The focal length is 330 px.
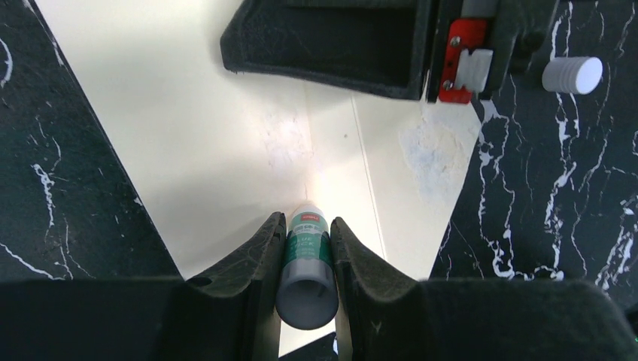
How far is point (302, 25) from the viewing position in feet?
0.342

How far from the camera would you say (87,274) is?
0.490 ft

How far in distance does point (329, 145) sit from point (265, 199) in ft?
0.139

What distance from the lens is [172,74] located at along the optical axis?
134 millimetres

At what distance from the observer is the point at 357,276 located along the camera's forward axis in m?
0.079

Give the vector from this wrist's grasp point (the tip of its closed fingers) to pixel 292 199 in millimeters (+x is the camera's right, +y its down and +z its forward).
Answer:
(-9, -9, 21)

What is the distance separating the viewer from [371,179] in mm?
182

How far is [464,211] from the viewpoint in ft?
0.703

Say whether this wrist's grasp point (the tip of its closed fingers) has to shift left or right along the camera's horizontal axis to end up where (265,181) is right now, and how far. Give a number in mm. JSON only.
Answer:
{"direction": "left", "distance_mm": 21}

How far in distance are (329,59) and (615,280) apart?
37.8 cm

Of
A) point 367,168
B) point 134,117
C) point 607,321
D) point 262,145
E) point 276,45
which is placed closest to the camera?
point 607,321

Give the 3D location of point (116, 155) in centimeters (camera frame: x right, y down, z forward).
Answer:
(-8.2, -1.2, 13.5)

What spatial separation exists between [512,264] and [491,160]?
0.097 m

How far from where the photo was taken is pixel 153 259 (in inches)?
6.19

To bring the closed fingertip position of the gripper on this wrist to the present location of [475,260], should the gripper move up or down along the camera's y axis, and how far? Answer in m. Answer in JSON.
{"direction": "down", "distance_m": 0.038}

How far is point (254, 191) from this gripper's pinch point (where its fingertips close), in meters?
0.033

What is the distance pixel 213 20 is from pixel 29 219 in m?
0.113

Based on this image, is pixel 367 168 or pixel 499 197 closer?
pixel 367 168

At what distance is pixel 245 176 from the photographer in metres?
0.158

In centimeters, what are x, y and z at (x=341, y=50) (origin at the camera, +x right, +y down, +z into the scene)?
(0.9, -4.2, 10.2)

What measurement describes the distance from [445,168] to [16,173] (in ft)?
0.688

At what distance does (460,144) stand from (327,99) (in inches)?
3.54

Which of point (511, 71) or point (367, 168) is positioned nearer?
point (511, 71)

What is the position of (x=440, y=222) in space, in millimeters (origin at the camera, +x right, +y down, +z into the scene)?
(82, 25, 210)

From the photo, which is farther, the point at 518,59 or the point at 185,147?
the point at 185,147

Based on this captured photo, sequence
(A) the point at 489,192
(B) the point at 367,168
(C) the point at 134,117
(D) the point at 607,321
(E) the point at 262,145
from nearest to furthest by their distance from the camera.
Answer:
(D) the point at 607,321
(C) the point at 134,117
(E) the point at 262,145
(B) the point at 367,168
(A) the point at 489,192

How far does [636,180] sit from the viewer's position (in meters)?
0.266
